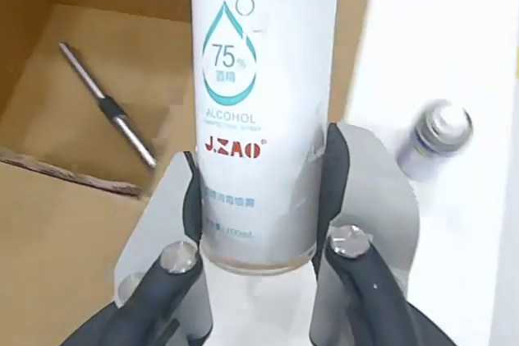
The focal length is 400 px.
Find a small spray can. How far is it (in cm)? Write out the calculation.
Pixel: (443, 127)
Edges: (414, 126), (452, 155)
Size in the image = √((452 − 414)² + (155 − 126)²) = 48 px
True size ≈ 3.8 cm
Depth = focal length × true size ÷ size in the image = 400 × 3.8 ÷ 48 = 31.7 cm
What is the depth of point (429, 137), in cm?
31.7
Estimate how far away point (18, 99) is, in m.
0.484
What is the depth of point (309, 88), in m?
0.102
